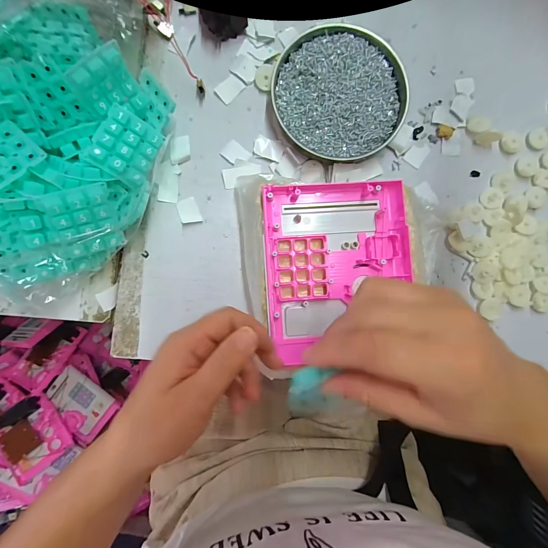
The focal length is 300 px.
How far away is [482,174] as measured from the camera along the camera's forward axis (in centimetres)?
33.0

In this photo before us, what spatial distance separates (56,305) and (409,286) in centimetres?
30.2

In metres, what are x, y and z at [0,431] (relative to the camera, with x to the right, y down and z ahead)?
(-0.631, 0.363, 0.687)

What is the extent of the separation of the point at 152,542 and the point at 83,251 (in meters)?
0.359

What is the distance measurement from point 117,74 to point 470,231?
37.1cm

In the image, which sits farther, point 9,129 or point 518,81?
point 518,81

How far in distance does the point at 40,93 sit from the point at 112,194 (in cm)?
9.3

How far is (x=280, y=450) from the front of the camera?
357 millimetres

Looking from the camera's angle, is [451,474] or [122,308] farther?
[451,474]

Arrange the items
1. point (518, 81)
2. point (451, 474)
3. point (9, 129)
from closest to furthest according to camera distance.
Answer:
point (9, 129) → point (518, 81) → point (451, 474)

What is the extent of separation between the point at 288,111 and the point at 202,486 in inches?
16.95

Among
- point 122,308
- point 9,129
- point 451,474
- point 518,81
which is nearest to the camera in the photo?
point 9,129

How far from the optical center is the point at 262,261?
0.903 ft

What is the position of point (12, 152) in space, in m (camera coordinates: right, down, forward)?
(-0.195, -0.091, 0.223)

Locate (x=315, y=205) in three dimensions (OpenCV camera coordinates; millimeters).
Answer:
(40, -67, 289)

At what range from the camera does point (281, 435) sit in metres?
0.363

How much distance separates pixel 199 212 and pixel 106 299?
0.411ft

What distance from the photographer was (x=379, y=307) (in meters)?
0.168

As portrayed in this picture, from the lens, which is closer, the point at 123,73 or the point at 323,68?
the point at 123,73

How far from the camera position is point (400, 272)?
0.282 meters

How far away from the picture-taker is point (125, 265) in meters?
0.305

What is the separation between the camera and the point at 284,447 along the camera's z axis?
0.358 metres

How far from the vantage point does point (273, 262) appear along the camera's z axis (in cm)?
27.9
